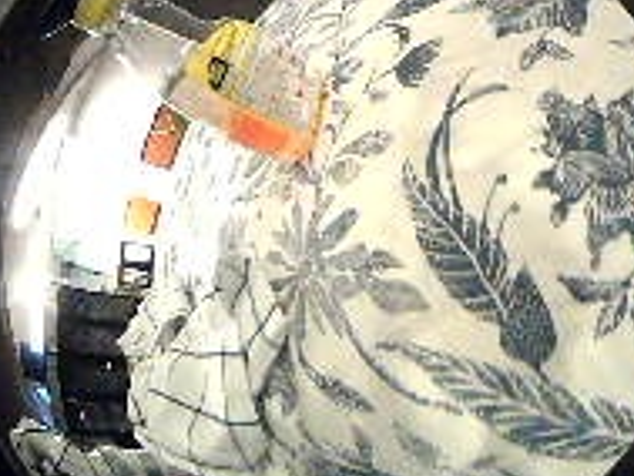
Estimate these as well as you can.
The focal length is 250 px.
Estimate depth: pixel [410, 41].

131 millimeters or so.

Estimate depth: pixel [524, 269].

72 millimeters or so.

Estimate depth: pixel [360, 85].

159 millimeters or so.

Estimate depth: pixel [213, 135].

429 millimeters or so.

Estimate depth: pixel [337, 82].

181 millimeters or so.

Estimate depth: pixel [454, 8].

107 millimeters or so.

